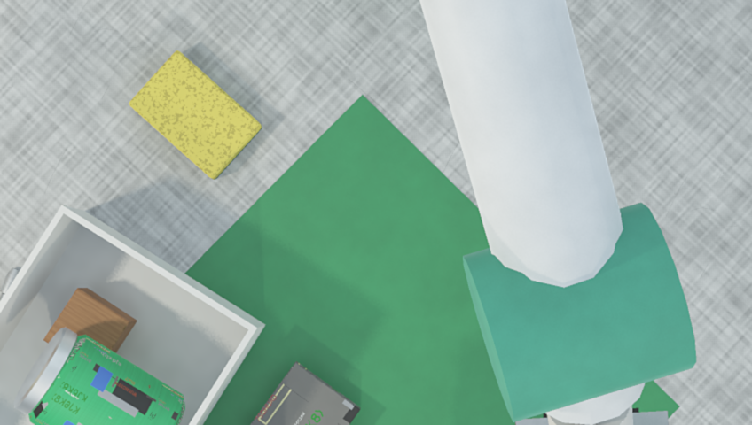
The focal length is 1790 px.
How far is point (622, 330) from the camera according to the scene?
1063 millimetres

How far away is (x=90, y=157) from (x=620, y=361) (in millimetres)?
743

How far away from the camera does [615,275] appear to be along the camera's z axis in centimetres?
106.4

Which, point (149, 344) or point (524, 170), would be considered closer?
point (524, 170)

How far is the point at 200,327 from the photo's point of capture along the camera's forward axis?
65.42 inches

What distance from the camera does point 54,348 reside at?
4.999 ft

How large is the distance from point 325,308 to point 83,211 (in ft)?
0.793

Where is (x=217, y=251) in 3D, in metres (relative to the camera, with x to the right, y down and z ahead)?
(-0.147, 0.037, 1.668)

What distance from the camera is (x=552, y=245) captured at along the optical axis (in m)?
1.057

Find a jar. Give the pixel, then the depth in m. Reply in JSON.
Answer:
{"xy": [94, 388], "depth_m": 1.521}

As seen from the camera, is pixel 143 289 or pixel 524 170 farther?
pixel 143 289

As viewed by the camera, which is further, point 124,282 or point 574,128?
point 124,282

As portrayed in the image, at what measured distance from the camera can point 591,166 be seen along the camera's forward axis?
105.6 centimetres

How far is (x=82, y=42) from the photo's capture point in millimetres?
1676

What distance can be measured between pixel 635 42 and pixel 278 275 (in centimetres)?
39.9

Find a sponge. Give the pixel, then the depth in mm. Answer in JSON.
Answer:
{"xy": [195, 115], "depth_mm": 1646}

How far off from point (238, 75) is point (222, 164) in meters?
0.090

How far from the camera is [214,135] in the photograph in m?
1.645

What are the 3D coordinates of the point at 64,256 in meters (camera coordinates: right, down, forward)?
(-0.290, 0.041, 1.664)
